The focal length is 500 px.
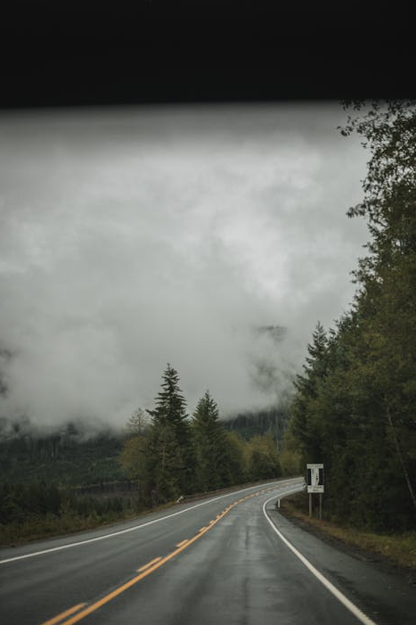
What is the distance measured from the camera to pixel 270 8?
15.5ft

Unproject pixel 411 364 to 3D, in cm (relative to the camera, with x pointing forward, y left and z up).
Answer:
(1524, -618, -158)

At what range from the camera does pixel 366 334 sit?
1597cm

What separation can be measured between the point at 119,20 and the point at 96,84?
84cm

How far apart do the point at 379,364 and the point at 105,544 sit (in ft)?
35.3

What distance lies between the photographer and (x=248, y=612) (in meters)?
6.95

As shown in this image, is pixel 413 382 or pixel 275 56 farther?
pixel 413 382

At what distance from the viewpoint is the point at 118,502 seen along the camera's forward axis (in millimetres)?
72078

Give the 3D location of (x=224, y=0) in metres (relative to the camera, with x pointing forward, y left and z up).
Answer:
(4.65, -0.16, 2.88)

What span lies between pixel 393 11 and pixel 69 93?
336cm

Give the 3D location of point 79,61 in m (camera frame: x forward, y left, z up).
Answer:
(5.16, 1.32, 2.57)

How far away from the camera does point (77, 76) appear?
5.32 meters

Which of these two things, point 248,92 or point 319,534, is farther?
point 319,534

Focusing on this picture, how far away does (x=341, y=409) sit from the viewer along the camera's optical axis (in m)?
29.2

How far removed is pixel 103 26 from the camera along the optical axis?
4806 mm

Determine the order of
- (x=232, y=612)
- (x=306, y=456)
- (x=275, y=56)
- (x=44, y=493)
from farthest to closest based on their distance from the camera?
1. (x=44, y=493)
2. (x=306, y=456)
3. (x=232, y=612)
4. (x=275, y=56)

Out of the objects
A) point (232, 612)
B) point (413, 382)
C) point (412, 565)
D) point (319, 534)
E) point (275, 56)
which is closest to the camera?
point (275, 56)

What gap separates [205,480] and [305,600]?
73847 mm

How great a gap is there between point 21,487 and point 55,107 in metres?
77.6

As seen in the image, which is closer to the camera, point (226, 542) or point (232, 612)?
point (232, 612)

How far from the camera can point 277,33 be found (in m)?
4.99

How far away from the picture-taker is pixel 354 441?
90.7ft

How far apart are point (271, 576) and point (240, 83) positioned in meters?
9.28
